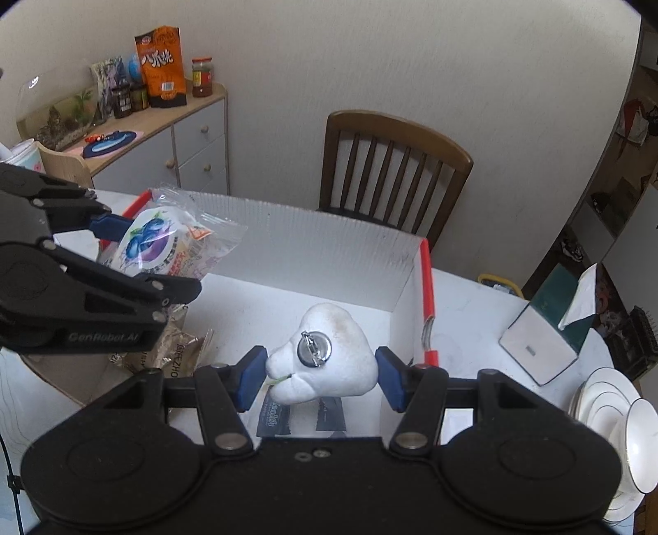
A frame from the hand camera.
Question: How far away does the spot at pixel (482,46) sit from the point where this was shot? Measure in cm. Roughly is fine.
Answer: Around 58 cm.

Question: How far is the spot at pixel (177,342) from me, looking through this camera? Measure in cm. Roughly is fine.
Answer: About 23 cm.

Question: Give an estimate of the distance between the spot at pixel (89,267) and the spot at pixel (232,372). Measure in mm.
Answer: About 81 mm apart.

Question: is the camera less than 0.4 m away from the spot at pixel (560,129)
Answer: no

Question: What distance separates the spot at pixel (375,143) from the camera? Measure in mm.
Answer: Estimated at 882 mm.

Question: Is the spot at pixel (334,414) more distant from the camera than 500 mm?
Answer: no

